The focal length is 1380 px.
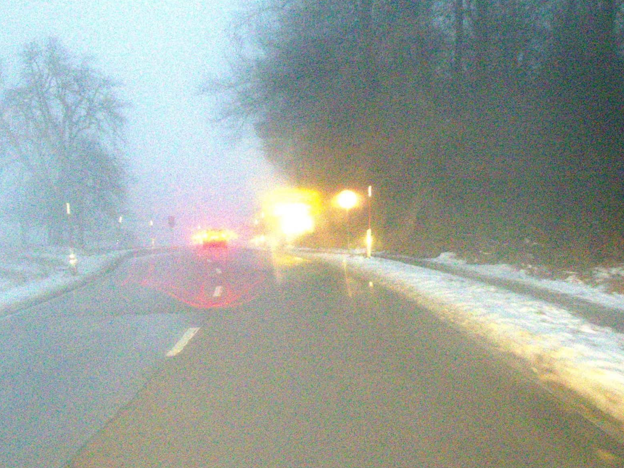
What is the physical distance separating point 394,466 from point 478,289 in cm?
1709

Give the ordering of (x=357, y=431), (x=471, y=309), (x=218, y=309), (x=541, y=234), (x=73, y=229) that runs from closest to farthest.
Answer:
(x=357, y=431) → (x=471, y=309) → (x=218, y=309) → (x=73, y=229) → (x=541, y=234)

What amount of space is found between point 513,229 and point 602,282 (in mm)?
16733

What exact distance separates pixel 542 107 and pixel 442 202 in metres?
10.7

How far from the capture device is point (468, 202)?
46.3 meters

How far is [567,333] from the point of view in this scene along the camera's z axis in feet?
56.1

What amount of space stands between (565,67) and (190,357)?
92.4ft

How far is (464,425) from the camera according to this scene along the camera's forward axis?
10052mm

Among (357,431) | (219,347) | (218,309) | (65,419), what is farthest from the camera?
(218,309)

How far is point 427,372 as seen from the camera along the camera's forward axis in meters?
13.9

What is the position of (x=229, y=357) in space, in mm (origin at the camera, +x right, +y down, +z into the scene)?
(-924, 1371, 15420)

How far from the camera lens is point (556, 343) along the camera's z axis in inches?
585

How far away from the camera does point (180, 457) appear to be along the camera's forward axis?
911 cm

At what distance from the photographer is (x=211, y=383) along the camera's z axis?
512 inches

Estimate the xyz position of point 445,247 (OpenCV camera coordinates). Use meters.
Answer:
(5.06, 0.51, 52.04)

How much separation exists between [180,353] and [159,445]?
6514 millimetres

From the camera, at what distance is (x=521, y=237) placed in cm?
4417

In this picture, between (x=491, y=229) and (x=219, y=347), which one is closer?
(x=219, y=347)

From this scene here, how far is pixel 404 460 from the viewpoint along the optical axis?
8.79 m

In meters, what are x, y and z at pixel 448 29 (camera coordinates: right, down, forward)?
(4.47, -6.66, 45.03)

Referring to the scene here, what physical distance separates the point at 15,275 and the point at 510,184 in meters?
16.1

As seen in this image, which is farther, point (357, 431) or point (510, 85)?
point (510, 85)

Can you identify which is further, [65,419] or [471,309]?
[471,309]
